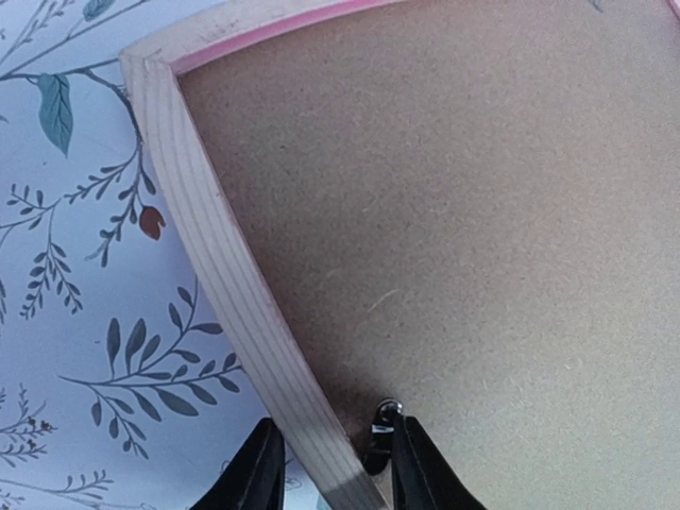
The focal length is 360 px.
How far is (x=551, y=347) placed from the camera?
0.10 metres

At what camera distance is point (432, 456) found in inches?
2.76

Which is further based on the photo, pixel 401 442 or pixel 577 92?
pixel 577 92

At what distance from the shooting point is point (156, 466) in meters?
0.10

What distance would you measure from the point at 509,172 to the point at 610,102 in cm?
7.1

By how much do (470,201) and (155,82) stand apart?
106mm

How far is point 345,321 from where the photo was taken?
99 mm

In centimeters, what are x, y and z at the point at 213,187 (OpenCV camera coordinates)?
(-3.4, -1.7, 9.5)

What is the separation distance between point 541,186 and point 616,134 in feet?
0.18

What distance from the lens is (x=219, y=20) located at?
0.334 ft

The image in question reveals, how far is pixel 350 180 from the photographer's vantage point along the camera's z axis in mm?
101

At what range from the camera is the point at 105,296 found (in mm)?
97

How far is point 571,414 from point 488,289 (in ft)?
0.21

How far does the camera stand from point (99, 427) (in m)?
0.09

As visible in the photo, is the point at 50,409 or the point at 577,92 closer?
the point at 50,409

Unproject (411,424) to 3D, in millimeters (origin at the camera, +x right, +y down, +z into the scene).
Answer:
(19, 45, 85)
